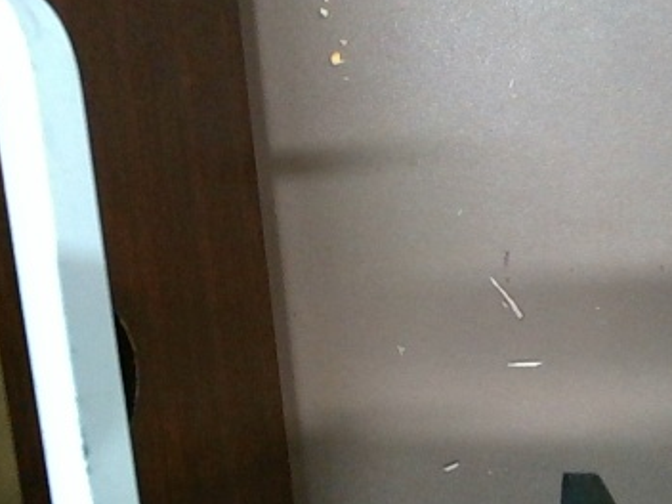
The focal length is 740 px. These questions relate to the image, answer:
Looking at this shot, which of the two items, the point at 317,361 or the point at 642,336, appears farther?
the point at 317,361

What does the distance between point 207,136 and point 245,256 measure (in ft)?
0.146

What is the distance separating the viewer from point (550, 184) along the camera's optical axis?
23.8cm

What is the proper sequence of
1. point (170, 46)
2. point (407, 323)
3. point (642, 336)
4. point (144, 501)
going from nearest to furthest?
point (144, 501)
point (170, 46)
point (642, 336)
point (407, 323)

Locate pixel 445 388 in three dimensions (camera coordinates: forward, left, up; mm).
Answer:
(262, -39, -48)

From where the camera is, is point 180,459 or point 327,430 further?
point 327,430

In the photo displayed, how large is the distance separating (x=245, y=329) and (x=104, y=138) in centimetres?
9.1

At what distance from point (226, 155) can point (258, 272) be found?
0.044m

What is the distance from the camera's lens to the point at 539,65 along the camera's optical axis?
0.764ft

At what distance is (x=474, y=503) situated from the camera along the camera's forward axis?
10.46 inches

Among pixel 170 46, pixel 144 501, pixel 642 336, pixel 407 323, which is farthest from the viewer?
pixel 407 323

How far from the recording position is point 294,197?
26.8cm

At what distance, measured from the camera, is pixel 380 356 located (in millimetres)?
268

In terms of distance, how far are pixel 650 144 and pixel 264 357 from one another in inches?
5.78

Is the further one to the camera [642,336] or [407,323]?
[407,323]

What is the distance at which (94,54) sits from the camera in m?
0.176

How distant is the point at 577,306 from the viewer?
0.795 ft

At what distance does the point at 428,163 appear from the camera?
0.250m

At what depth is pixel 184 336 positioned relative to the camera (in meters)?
0.209

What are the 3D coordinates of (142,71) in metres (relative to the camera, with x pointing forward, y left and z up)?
(0.195, 0.050, 0.047)

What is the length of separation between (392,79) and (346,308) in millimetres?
83

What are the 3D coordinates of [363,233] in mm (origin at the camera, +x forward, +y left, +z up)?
(262, -10, 7)

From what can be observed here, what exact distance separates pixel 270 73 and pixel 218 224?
0.208 ft
